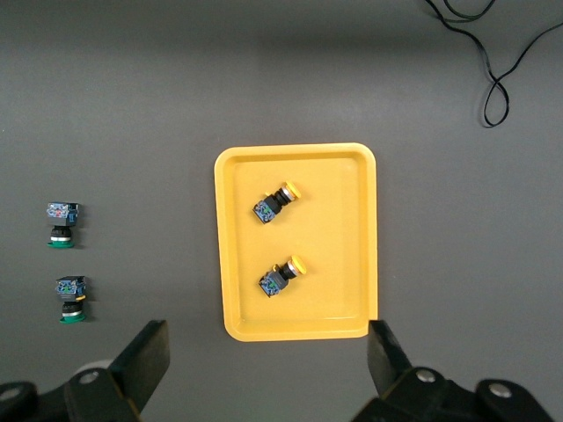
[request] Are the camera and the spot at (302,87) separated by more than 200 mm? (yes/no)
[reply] Yes.
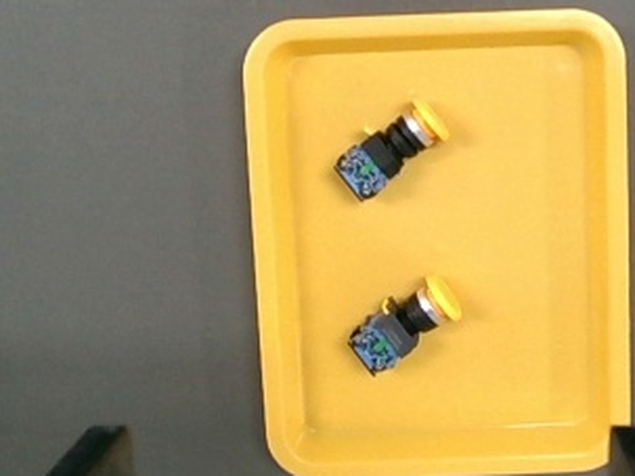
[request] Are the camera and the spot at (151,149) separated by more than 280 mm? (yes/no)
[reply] Yes.
